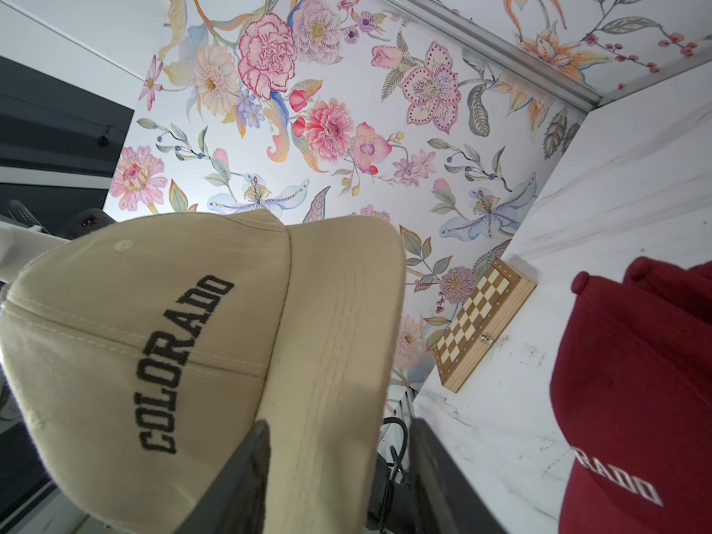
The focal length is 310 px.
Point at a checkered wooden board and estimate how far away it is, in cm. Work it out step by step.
Position in the image: (495, 293)
Endpoints: (439, 374), (515, 272)
Size in the image = sqrt((515 - 439)^2 + (374 - 272)^2) = 127 px
Actual size: about 23.7 cm
Distance from the camera = focal length * actual size / size in the image = 310 * 23.7 / 127 = 57.9 cm
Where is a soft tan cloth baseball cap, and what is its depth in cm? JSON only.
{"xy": [185, 326], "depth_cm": 13.8}
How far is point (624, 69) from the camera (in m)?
0.54
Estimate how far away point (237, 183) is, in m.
0.78
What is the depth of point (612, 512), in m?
0.23
